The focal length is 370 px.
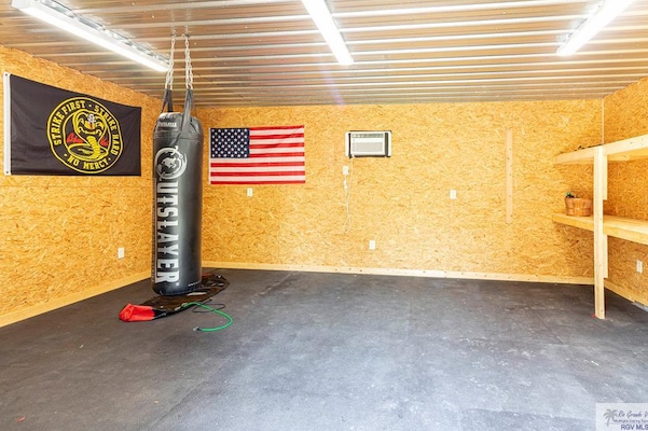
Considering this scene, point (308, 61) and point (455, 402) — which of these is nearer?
point (455, 402)

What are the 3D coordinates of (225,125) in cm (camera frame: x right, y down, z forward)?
(-177, -162, 669)

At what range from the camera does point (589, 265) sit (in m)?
5.64

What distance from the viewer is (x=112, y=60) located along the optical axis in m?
4.32

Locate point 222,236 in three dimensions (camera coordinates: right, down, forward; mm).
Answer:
(-1851, 384, 6812)

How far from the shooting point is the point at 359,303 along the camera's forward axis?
4701 millimetres

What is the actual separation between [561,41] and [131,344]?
16.2 feet

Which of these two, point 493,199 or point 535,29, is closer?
point 535,29

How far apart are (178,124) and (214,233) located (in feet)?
11.8

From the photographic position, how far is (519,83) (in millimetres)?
4841

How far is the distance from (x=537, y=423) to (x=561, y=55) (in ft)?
11.2

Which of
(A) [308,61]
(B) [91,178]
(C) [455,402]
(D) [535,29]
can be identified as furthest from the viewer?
(B) [91,178]

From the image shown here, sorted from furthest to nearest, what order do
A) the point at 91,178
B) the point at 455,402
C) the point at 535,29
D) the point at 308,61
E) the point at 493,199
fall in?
the point at 493,199 > the point at 91,178 > the point at 308,61 > the point at 535,29 > the point at 455,402

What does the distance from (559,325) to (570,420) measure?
187 centimetres

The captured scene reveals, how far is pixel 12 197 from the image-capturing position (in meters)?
4.02

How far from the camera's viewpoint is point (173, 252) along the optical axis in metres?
3.70

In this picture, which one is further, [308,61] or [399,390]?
[308,61]

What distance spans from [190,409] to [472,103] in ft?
18.6

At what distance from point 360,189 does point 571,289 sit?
349 cm

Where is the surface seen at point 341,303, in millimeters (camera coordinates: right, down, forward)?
(221, 1113, 4698)

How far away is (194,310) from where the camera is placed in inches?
174

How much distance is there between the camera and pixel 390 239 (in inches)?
246

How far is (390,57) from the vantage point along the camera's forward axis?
4025mm
